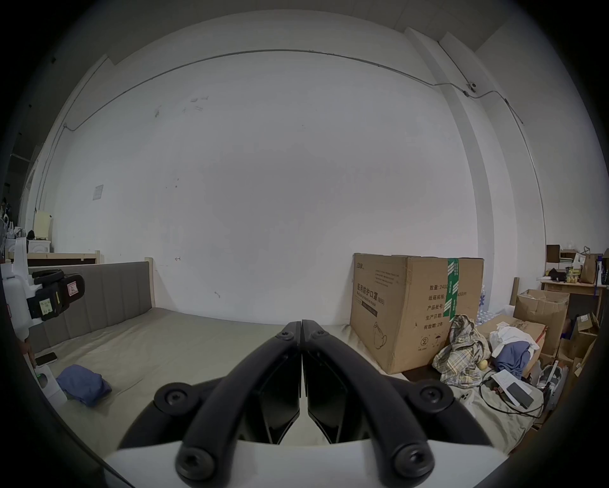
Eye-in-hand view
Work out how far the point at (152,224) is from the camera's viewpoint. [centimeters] 110.4 centimeters
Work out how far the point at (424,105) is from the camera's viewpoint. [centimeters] 129.0 centimeters
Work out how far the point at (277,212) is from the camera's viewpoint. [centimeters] 117.3 centimeters
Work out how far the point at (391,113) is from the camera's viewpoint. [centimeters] 125.2 centimeters
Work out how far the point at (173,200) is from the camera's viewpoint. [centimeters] 112.3 centimeters
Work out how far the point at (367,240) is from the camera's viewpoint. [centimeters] 120.6 centimeters
